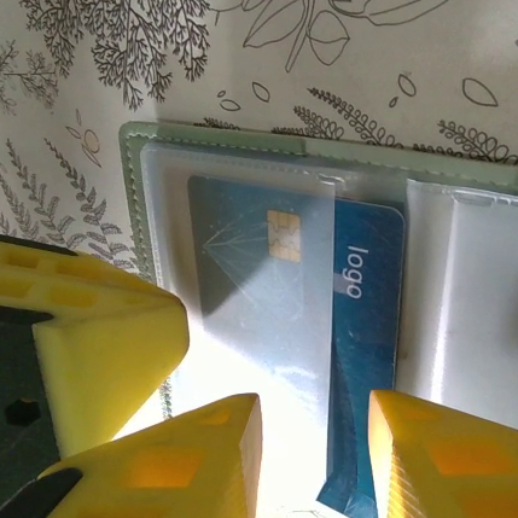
the holder seen at (135, 199) depth along approach from the gripper tips: 7 cm
vertical error from the gripper axis to the holder seen at (135, 199), wrist view: Up: 2 cm
the holder seen at (135, 199) left-right relation to gripper: Left
